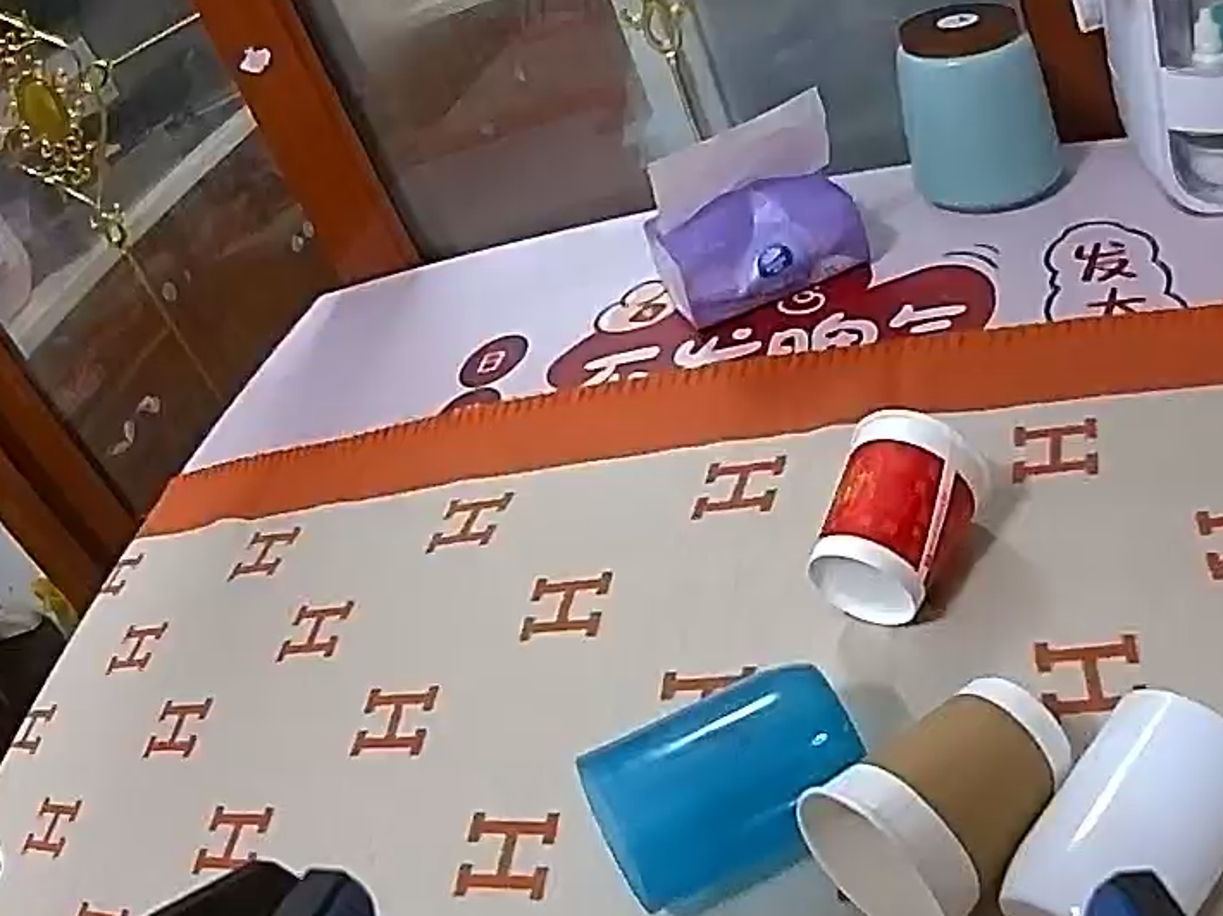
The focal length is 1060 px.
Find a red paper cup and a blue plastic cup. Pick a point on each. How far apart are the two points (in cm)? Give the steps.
Red paper cup: at (894, 519), depth ≈ 44.5 cm
Blue plastic cup: at (719, 786), depth ≈ 38.1 cm
Difference across the image ≈ 12.6 cm
Depth difference = 44.5 - 38.1 = 6.4 cm
Total distance = sqrt(difference across the image^2 + depth difference^2) = sqrt(12.6^2 + 6.4^2) = 14.1 cm
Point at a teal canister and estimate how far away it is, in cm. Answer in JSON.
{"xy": [977, 105], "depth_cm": 64.7}
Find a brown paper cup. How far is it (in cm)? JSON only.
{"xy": [937, 811], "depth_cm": 33.5}
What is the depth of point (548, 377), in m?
0.716
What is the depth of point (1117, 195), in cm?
68.0
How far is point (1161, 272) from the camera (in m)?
0.603
